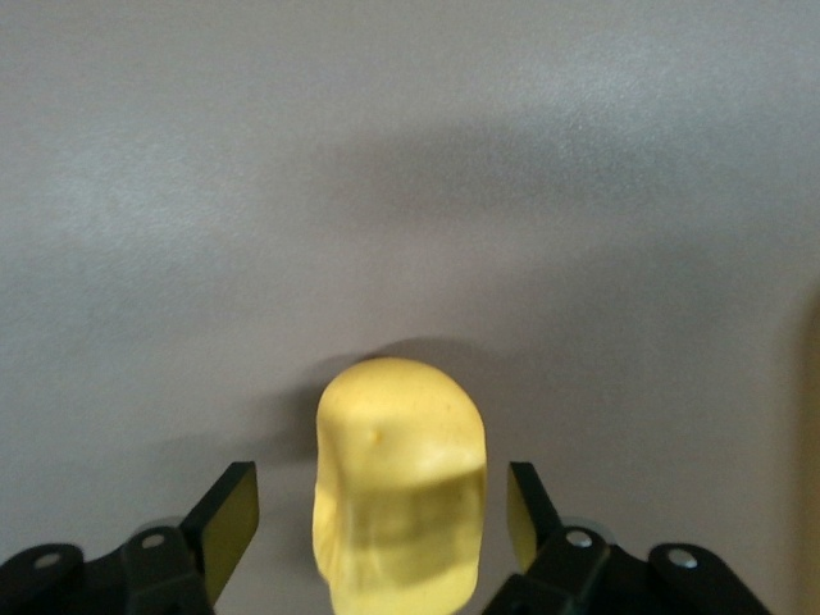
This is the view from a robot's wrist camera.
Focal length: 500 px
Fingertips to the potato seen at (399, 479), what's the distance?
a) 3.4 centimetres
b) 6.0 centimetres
a
